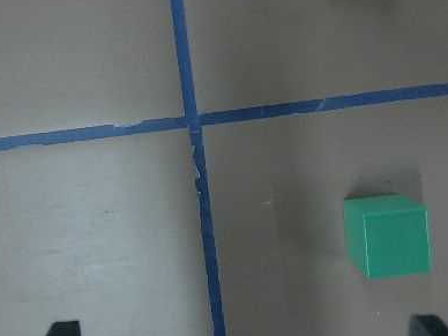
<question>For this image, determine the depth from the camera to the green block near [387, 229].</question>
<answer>39.5 cm</answer>
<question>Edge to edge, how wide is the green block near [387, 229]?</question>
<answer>6.4 cm</answer>
